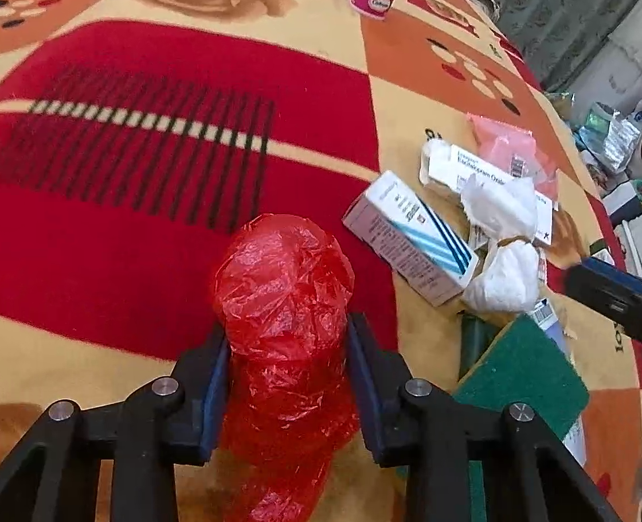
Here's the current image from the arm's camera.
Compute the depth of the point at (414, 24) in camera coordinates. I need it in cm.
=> Around 40.2 centimeters.
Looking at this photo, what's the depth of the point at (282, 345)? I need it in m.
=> The point at (282, 345) sits about 0.096 meters away.
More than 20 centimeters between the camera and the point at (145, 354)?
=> No.
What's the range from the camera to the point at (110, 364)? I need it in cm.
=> 11.6 centimeters from the camera.
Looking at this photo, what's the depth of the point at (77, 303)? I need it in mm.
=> 120 millimeters.
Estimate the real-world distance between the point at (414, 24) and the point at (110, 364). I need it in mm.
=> It comes to 514 millimeters.
